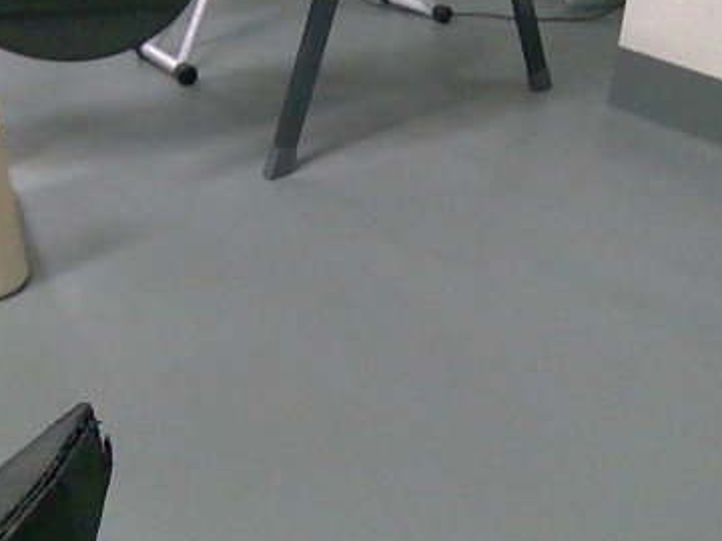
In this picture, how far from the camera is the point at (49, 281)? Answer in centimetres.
109.2 centimetres
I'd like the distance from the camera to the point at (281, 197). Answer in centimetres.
128.6 centimetres
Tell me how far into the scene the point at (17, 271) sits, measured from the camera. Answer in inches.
41.1 inches
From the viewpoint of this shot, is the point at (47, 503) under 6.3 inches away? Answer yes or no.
Yes
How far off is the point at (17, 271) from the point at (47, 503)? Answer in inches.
41.3 inches
